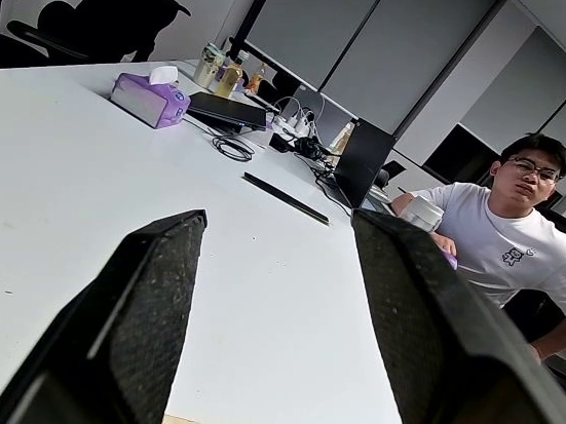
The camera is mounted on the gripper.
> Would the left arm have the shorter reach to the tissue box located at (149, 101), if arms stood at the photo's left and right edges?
Yes.
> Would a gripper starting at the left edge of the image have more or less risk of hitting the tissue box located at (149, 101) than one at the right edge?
More.
